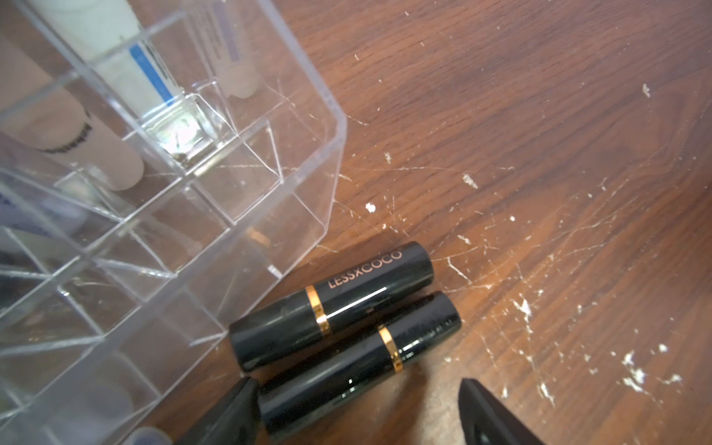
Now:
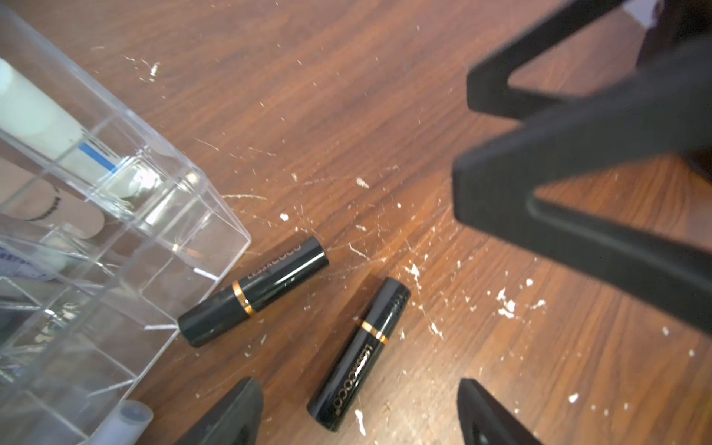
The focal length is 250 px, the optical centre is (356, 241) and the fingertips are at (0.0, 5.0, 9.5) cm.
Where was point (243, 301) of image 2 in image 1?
[320, 315]
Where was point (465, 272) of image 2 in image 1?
[586, 321]
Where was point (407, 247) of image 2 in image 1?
[518, 275]
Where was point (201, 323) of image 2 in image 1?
[261, 337]
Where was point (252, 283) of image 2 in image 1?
[335, 292]
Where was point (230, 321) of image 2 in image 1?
[297, 339]
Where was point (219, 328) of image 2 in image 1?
[281, 347]
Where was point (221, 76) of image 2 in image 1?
[311, 12]
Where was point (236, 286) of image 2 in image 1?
[312, 292]
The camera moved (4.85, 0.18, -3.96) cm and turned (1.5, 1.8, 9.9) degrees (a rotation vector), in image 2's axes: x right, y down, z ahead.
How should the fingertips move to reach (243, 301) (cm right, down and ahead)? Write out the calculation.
Same point in image 1: (320, 315)
Lens distortion: small
Without the rotation = (320, 315) rotated by (-1.5, -1.8, -9.9) degrees = (326, 328)
Shift in x = 326 − 243 = 83 px
Pixels from centre = 326 − 356 = -30 px
Depth = (focal length × move right − pixels from centre × move ahead) ÷ shift = (250 × 4.85 − (-30) × (-3.96)) ÷ 83 = (1212.5 − 118.8) ÷ 83 = 1093.7 ÷ 83 = 13.2 cm
Right of the camera ≈ -5.9 cm
Down from the camera ≈ 2.9 cm
From the fingertips = (right, down, depth) − fingertips = (-5.9, 2.9, 13.2) − (0.0, 5.0, 9.5) = (-5.9, -2.1, 3.7) cm
Between the fingers? no
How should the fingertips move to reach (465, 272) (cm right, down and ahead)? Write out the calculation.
Same point in image 1: (586, 321)
Lens distortion: small
Without the rotation = (586, 321) rotated by (-1.5, -1.8, -9.9) degrees = (584, 287)
Shift in x = 584 − 465 = 119 px
Pixels from centre = 584 − 356 = 228 px
Depth = (focal length × move right − pixels from centre × move ahead) ÷ shift = (250 × 4.85 − 228 × (-3.96)) ÷ 119 = (1212.5 − (-902.88)) ÷ 119 = 2115.38 ÷ 119 = 17.8 cm
Right of the camera ≈ 7.7 cm
Down from the camera ≈ 2.0 cm
From the fingertips = (right, down, depth) − fingertips = (7.7, 2.0, 17.8) − (0.0, 5.0, 9.5) = (7.7, -3.0, 8.3) cm
Between the fingers? no
